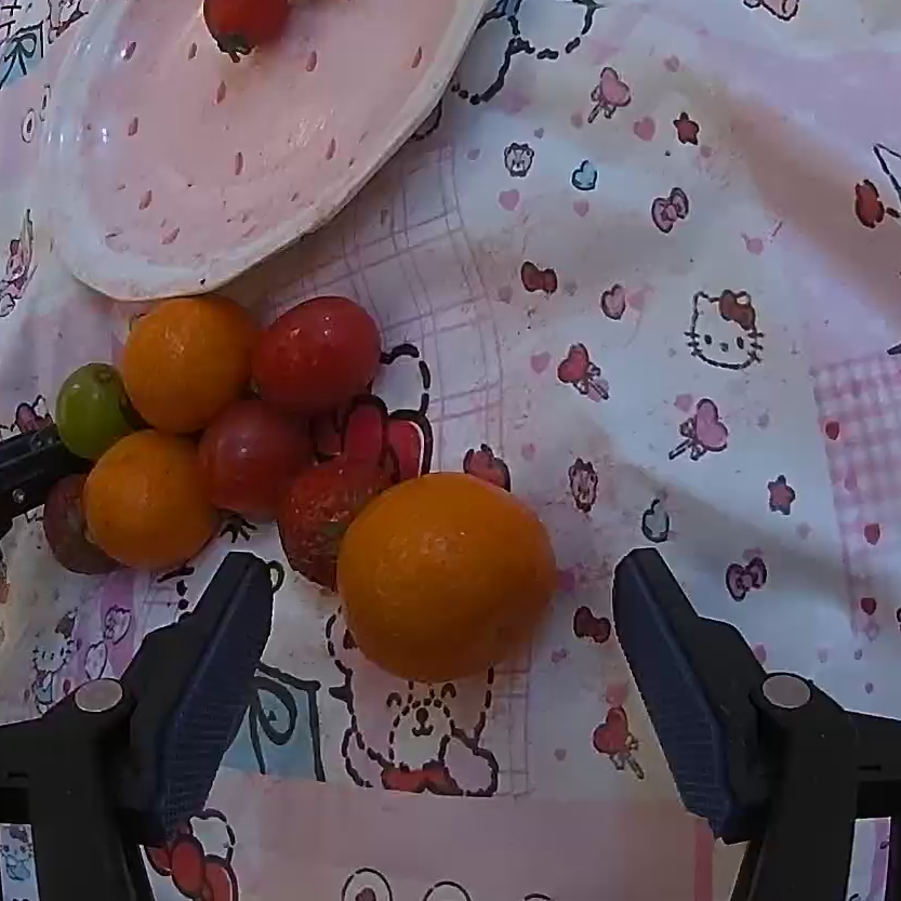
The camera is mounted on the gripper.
In top-left-origin pixel coordinates, would checking whether the y of the orange citrus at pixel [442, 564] is below the y of the red tomato at pixel [316, 359] numerically return true?
[A] yes
[B] no
B
With y measured upward from the image's bottom edge, is the y of the red tomato at pixel [316, 359] less than the y of the orange citrus?
[A] no
[B] yes
A
Which of the red tomato at pixel [316, 359] or the orange citrus could the wrist camera touch with a longer straight move?
[A] the red tomato
[B] the orange citrus
A
